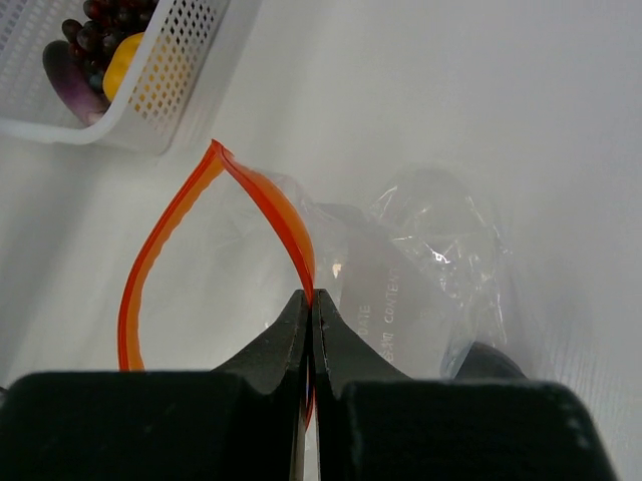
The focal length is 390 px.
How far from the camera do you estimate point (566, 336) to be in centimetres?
27.7

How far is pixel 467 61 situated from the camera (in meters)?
0.35

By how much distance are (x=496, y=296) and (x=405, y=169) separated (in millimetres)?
129

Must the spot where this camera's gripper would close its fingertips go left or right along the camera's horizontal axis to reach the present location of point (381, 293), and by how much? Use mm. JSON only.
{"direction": "right", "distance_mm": 53}

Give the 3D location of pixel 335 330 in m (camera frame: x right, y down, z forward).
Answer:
(0.004, 0.022, 0.102)

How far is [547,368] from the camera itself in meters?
0.28

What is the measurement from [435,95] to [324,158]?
0.12 meters

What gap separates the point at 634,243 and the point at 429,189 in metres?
0.15

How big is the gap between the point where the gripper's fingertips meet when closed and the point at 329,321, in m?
0.04

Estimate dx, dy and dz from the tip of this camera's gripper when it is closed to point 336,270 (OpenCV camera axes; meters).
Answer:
(0.017, 0.002, 0.185)

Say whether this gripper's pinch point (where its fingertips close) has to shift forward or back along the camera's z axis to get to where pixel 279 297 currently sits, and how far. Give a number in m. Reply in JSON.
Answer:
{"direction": "forward", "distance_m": 0.198}

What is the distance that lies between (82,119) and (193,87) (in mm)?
126

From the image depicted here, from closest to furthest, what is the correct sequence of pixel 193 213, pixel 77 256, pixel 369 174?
pixel 369 174
pixel 193 213
pixel 77 256

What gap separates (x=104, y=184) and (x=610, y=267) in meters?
0.49

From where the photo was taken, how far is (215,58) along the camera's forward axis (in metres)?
0.45

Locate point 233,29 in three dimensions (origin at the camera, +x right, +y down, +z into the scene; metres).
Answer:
(-0.101, -0.248, 0.451)

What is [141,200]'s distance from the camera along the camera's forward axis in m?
0.42

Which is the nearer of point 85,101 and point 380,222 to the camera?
point 380,222

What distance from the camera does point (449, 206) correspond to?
325mm

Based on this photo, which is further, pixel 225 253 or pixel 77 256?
pixel 77 256

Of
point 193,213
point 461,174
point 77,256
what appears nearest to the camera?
point 461,174

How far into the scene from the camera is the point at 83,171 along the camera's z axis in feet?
1.49

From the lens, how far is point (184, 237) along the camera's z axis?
392 millimetres

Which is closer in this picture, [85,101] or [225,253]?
[225,253]

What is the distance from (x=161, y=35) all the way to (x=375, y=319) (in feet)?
1.04

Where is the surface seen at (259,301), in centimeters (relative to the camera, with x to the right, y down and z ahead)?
(-5.5, 5.1, 35.1)

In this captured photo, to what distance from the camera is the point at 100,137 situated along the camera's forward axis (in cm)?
32.1
